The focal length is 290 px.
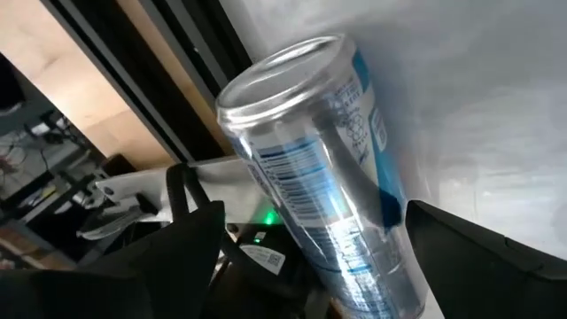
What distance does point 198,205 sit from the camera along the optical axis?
161 mm

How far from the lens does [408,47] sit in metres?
0.103

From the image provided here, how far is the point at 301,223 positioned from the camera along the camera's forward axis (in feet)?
0.343

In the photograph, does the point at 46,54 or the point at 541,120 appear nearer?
the point at 541,120

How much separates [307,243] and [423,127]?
0.069 meters

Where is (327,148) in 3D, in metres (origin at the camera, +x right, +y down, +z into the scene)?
(0.013, -0.004, 0.089)

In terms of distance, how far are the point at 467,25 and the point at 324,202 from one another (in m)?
0.074

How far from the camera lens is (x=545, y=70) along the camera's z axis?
91 millimetres

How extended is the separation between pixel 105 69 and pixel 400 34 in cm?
13.3

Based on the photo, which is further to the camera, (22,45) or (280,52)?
(22,45)

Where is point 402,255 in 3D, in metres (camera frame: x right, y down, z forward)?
(0.046, 0.037, 0.112)

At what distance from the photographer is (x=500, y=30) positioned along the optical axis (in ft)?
0.292

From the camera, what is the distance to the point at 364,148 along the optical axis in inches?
3.71

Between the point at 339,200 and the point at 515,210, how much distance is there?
0.095 m

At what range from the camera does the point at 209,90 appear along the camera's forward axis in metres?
0.127

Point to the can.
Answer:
[312, 213]

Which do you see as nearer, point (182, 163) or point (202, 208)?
point (202, 208)

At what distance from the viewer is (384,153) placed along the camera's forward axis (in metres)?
0.102
